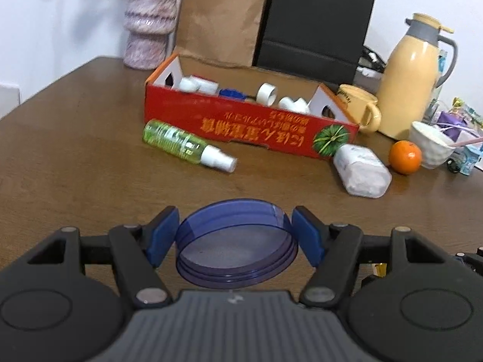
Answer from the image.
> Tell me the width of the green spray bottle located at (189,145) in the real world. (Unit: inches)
Roughly 1.3 inches
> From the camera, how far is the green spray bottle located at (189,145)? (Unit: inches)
Roughly 14.0 inches
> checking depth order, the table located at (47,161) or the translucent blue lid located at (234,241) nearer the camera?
The translucent blue lid
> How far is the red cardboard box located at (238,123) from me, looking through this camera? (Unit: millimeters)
Roughly 418 millimeters
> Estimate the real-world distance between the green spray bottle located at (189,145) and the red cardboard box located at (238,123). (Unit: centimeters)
Roughly 9.3 centimeters
